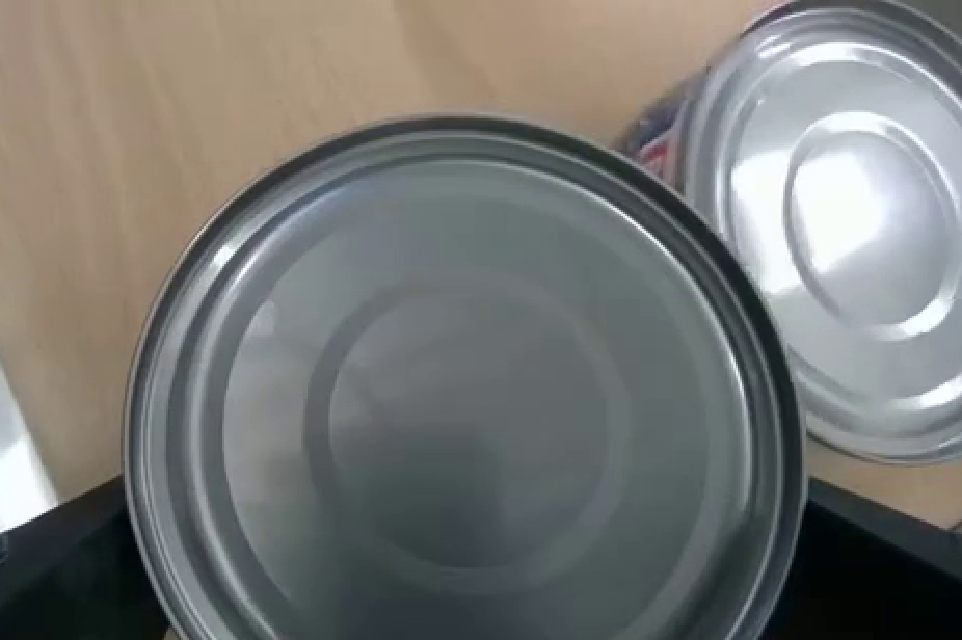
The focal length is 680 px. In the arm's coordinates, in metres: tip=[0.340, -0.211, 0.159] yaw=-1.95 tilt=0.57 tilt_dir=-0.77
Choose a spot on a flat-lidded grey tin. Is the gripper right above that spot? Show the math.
Flat-lidded grey tin: pixel (464, 429)
Going straight down, the gripper lands at: (474, 491)
Gap right in the image ≈ -0.011 m
Gap up in the image ≈ 0.008 m
Image right, in the arm's axes = (cos(yaw), sin(yaw)) = (cos(-1.95), sin(-1.95)) = (-0.370, -0.929)
Image up, in the arm's axes = (-sin(yaw), cos(yaw)) = (0.929, -0.370)
Move = gap right × image right + gap up × image up = -0.011 × (-0.370, -0.929) + 0.008 × (0.929, -0.370) = (0.012, 0.007) m
Goal = tip + move = (0.340, -0.211) + (0.012, 0.007) = (0.352, -0.204) m
Length of the move = √(0.012² + 0.007²) = 0.014 m
Lined up (within 0.02 m)? 0.014 < 0.02, so yes
